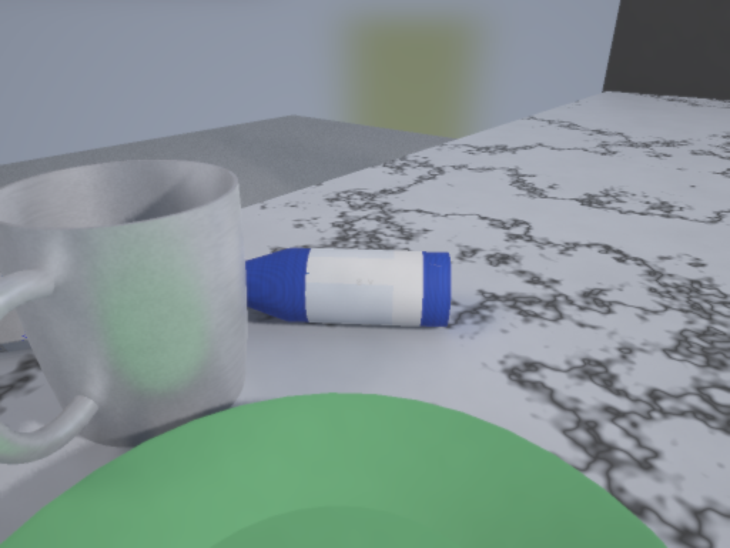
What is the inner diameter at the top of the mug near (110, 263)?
Around 9 centimeters

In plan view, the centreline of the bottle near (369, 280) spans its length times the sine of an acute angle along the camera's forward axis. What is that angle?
Around 3°

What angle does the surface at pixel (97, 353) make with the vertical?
Around 4°

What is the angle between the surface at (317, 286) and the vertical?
Around 27°

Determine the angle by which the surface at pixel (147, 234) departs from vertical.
Around 0°

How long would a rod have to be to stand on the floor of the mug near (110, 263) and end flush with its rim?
Around 9 centimeters

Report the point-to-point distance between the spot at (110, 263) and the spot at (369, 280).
Around 13 centimeters

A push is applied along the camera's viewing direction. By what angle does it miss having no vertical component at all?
Around 26°

